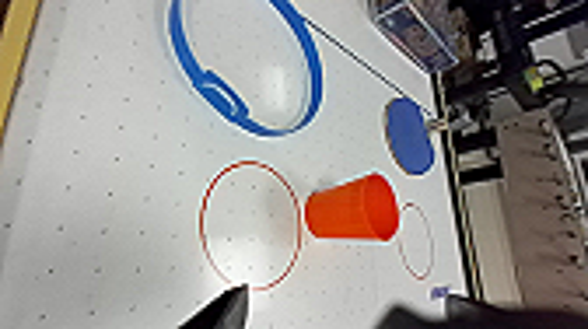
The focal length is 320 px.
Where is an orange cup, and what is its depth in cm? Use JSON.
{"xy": [351, 211], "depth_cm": 31.1}
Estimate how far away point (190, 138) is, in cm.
28.4
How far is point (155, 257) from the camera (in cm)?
24.0
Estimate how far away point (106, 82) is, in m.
0.244
